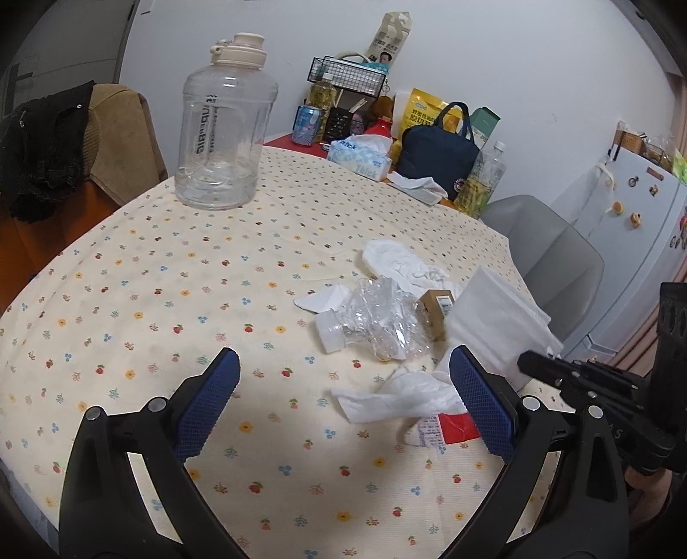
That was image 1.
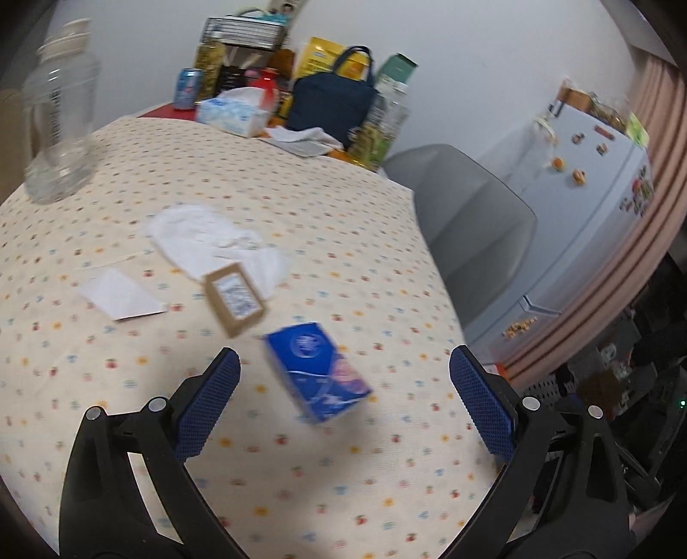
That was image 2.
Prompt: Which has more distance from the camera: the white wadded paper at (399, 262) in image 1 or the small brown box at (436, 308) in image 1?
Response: The white wadded paper.

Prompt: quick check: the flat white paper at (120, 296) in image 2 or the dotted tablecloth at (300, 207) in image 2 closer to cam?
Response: The flat white paper.

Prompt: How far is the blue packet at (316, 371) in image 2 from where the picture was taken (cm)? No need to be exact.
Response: Roughly 17 cm.

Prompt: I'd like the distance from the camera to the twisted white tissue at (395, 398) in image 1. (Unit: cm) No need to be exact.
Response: Roughly 17 cm.

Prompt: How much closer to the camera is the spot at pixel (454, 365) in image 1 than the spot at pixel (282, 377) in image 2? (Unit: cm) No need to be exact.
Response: 7 cm.

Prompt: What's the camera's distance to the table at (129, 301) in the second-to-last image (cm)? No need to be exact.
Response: Roughly 16 cm.

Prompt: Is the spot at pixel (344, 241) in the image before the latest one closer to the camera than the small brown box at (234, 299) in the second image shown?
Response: No.

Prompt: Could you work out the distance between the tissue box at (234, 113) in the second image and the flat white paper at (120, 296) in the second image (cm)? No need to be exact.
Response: Roughly 43 cm.

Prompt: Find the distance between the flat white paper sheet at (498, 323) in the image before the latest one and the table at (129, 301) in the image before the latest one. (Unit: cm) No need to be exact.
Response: Roughly 30 cm.

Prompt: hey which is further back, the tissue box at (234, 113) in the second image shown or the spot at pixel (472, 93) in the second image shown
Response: The spot at pixel (472, 93) in the second image shown.

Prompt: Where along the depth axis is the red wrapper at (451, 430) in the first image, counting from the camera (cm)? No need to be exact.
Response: Roughly 17 cm.

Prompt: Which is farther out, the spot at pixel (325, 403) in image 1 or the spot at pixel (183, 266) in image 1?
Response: The spot at pixel (183, 266) in image 1.

